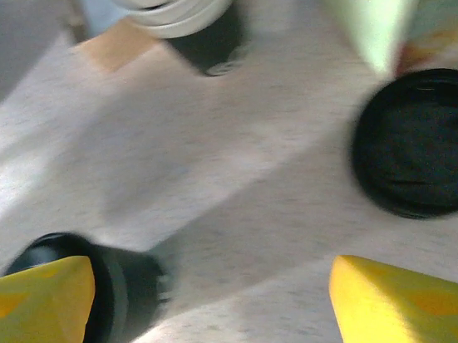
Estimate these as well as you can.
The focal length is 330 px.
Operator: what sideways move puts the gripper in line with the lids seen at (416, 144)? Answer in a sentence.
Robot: Seen from the wrist camera, the lids seen at (416, 144) is offset from the fingertips by 14 cm right.
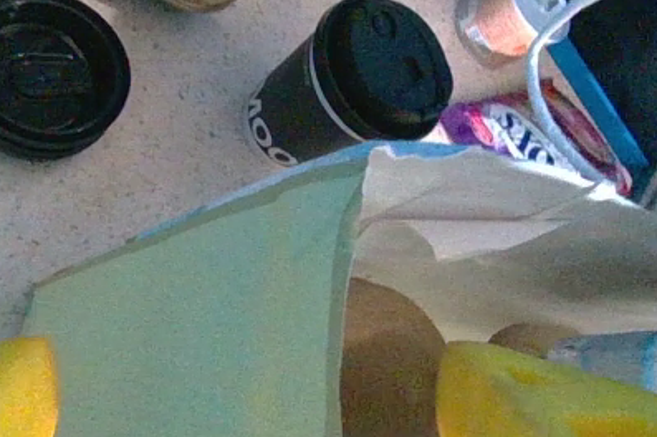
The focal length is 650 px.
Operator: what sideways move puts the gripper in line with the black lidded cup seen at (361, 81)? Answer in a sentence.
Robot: Seen from the wrist camera, the black lidded cup seen at (361, 81) is offset from the fingertips by 6 cm right.
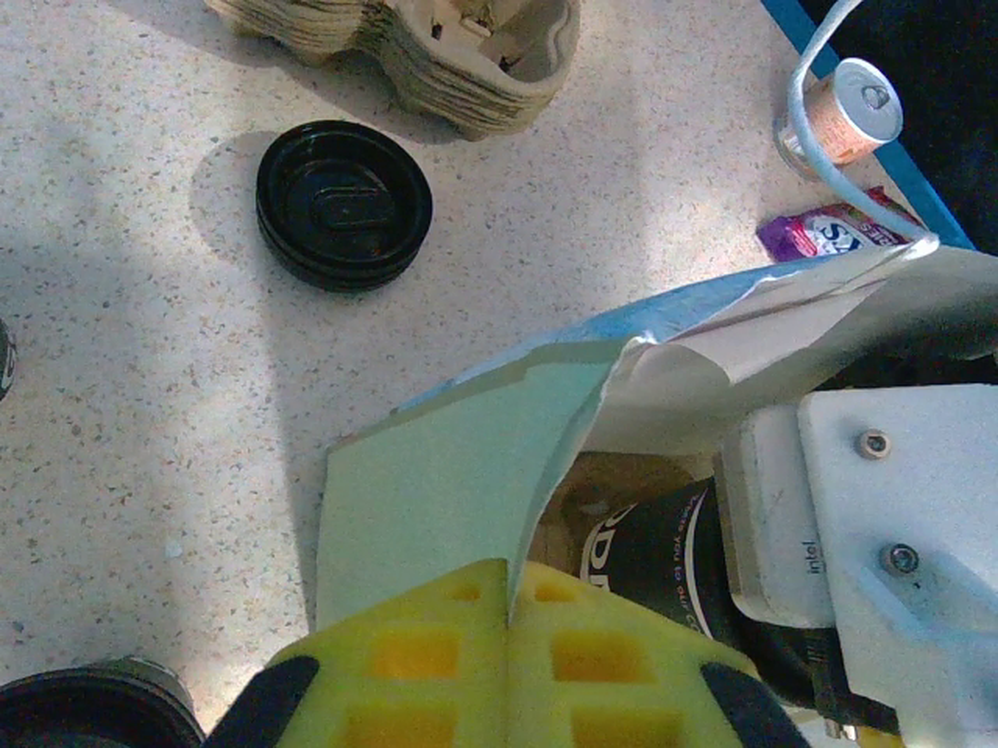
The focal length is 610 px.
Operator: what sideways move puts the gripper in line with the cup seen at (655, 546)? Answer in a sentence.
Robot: Seen from the wrist camera, the cup seen at (655, 546) is offset from the fingertips by 6 cm right.
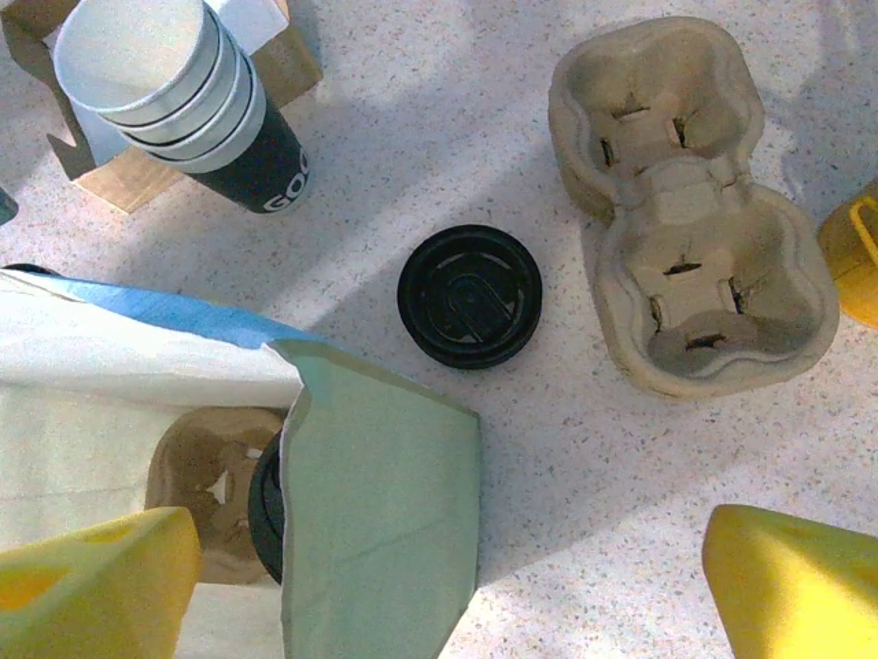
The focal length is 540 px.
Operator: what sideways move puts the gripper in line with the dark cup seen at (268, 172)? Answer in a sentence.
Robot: Seen from the wrist camera, the dark cup seen at (268, 172) is offset from the fingertips by 12 cm left.
